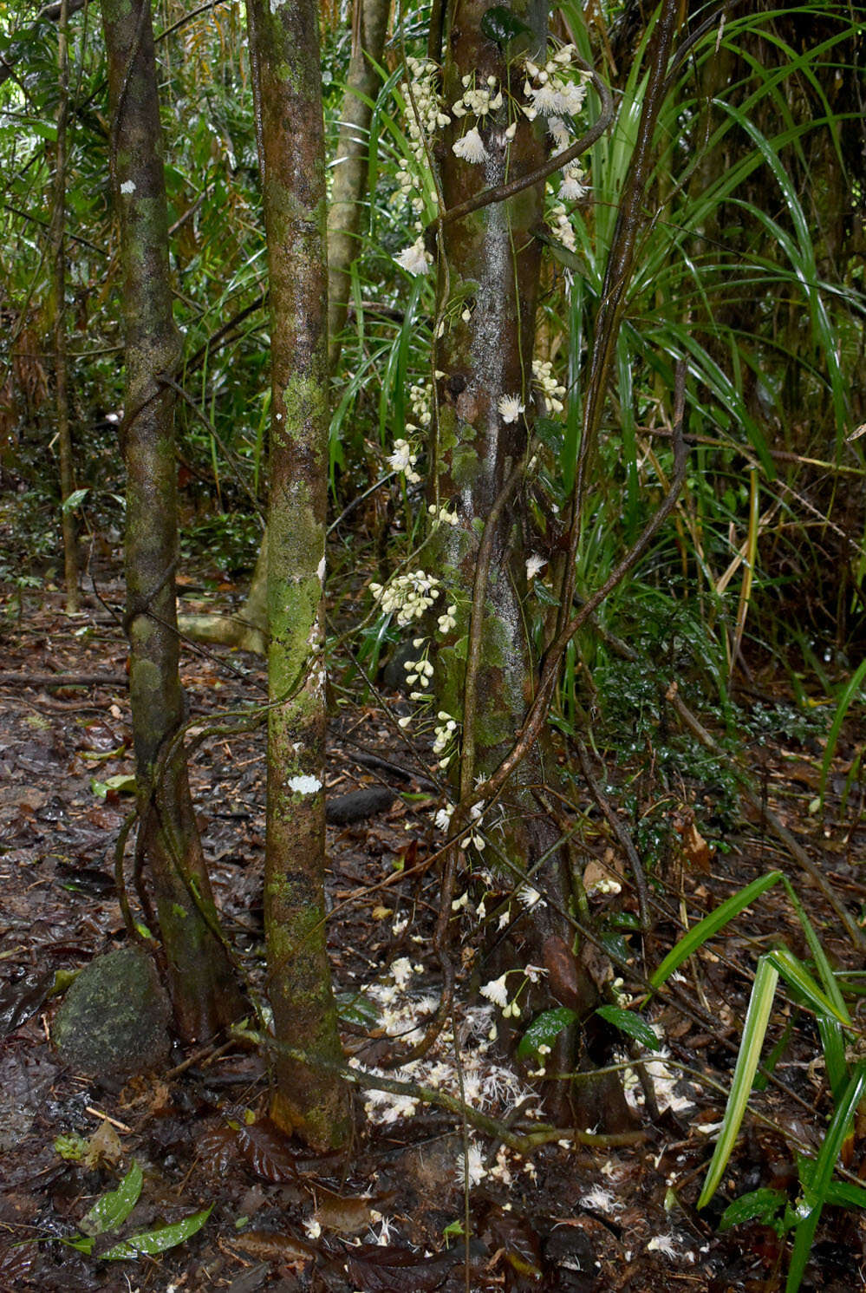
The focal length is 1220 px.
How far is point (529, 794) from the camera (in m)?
2.033
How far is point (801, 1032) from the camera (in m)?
2.276
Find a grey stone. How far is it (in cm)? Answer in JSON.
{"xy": [113, 1016], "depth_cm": 204.7}
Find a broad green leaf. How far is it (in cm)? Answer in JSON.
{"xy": [742, 1072], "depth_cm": 159.0}
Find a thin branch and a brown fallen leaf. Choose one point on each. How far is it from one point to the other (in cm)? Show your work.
Thin branch: pixel (541, 170), depth ≈ 175.4 cm
Brown fallen leaf: pixel (273, 1247), depth ≈ 177.9 cm
Difference in the image plane ≈ 161.1 cm
Depth difference = 177.9 − 175.4 = 2.5 cm
Straight-line distance = √(difference in the image plane² + depth difference²) = √(161.1² + 2.5²) = 161.1 cm
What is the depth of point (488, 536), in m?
1.921
